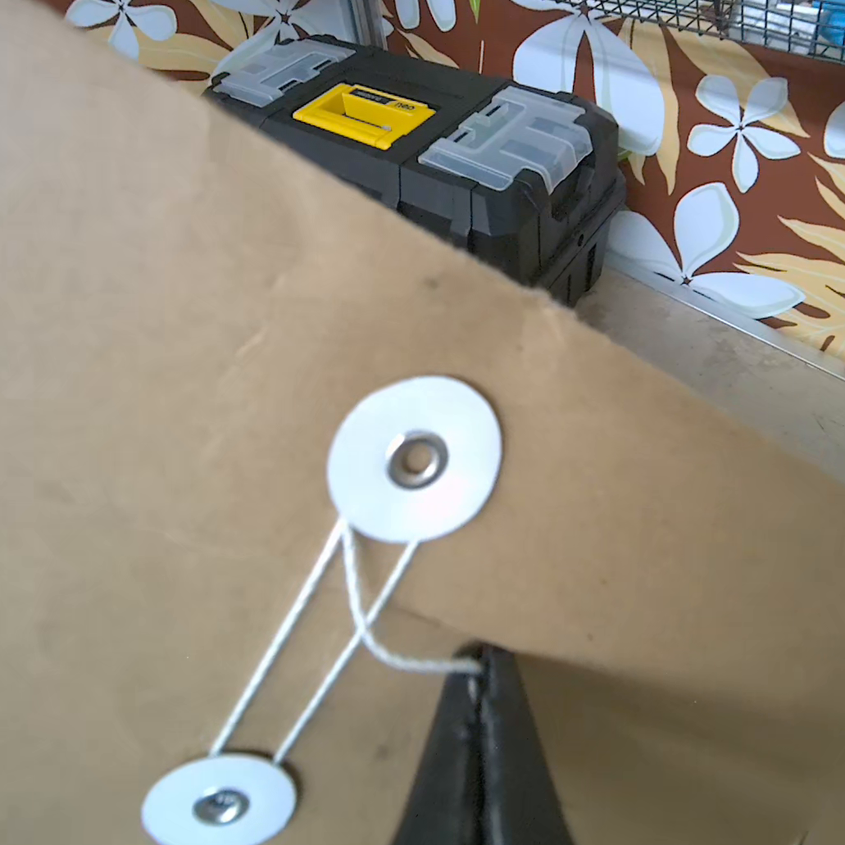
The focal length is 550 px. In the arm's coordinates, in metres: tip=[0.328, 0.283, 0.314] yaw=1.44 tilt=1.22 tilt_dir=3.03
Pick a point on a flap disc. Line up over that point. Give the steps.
Flap disc: pixel (414, 460)
Where the gripper would land: (479, 678)
Error right in the picture ≈ -0.006 m
Error up in the picture ≈ 0.014 m
Picture right, in the arm's axes = (cos(yaw), sin(yaw)) = (cos(1.44), sin(1.44)) = (0.130, 0.991)
Picture up, in the arm's axes = (-sin(yaw), cos(yaw)) = (-0.991, 0.130)
Move = error right × picture right + error up × picture up = -0.006 × (0.130, 0.991) + 0.014 × (-0.991, 0.130) = (-0.015, -0.004) m
Target = tip + move = (0.328, 0.283) + (-0.015, -0.004) = (0.313, 0.279) m
Length of the move = √((-0.015)² + (-0.004)²) = 0.016 m
Lined up before the move (within 0.02 m)? 0.016 < 0.02, so yes
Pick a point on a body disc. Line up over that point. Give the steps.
Body disc: pixel (218, 805)
Where the gripper would land: (479, 678)
Error right in the picture ≈ -0.042 m
Error up in the picture ≈ -0.017 m
Picture right, in the arm's axes = (cos(yaw), sin(yaw)) = (cos(1.44), sin(1.44)) = (0.130, 0.991)
Picture up, in the arm's axes = (-sin(yaw), cos(yaw)) = (-0.991, 0.130)
Move = error right × picture right + error up × picture up = -0.042 × (0.130, 0.991) + (-0.017) × (-0.991, 0.130) = (0.011, -0.044) m
Target = tip + move = (0.328, 0.283) + (0.011, -0.044) = (0.339, 0.239) m
Length of the move = √(0.011² + (-0.044)²) = 0.045 m
Lined up before the move (within 0.02 m)? 0.045 ≥ 0.02, so no
